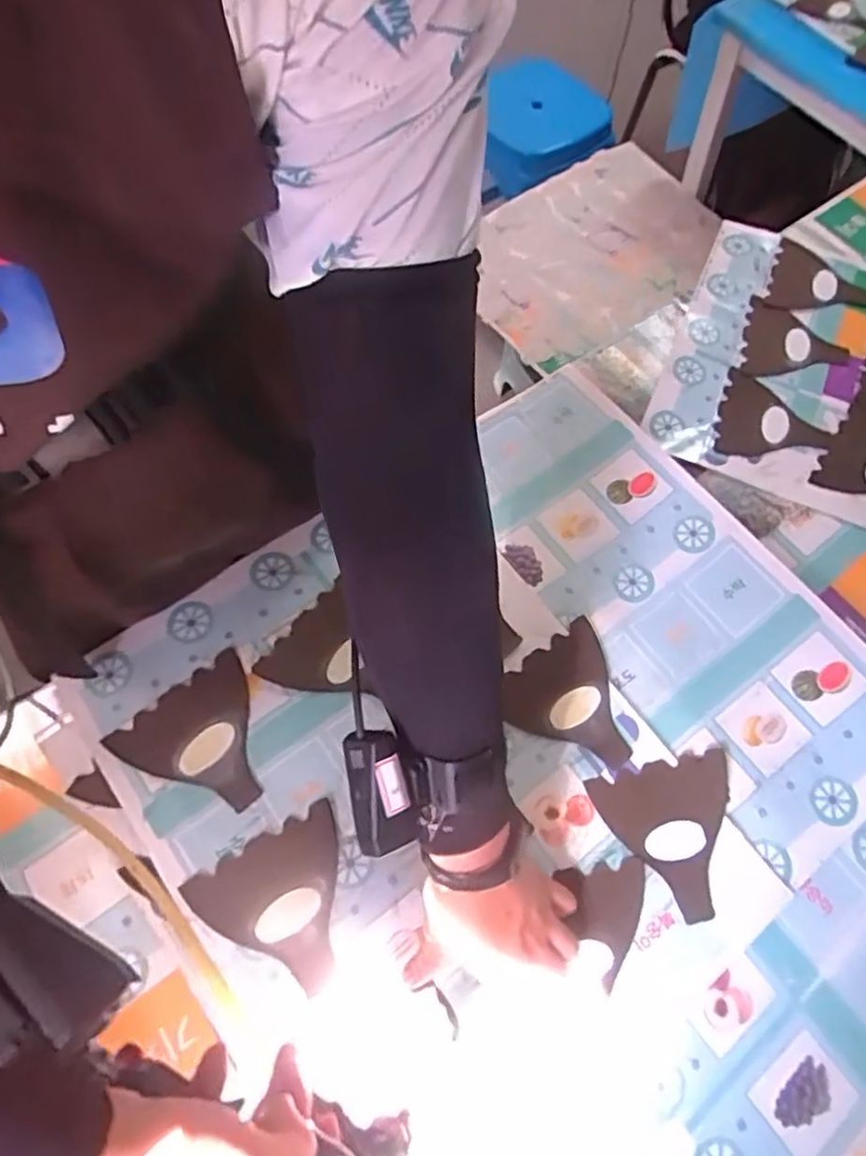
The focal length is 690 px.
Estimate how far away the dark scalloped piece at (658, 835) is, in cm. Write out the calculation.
Endpoints: (688, 754), (688, 924)
Actual size ≈ 13.9 cm
Size in the image = 924 − 754 = 170 px
Depth = focal length × actual size / size in the image = 690 × 13.9 / 170 = 56.4 cm
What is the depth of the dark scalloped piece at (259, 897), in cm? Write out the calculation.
Endpoints: (310, 805), (310, 997)
Actual size ≈ 14.6 cm
Size in the image = 997 − 805 = 192 px
Depth = focal length × actual size / size in the image = 690 × 14.6 / 192 = 52.5 cm
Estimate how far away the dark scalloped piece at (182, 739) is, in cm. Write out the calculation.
Endpoints: (107, 750), (238, 655)
Actual size ≈ 13.4 cm
Size in the image = √((238 − 107)² + (750 − 655)²) = 162 px
Depth = focal length × actual size / size in the image = 690 × 13.4 / 162 = 57.1 cm
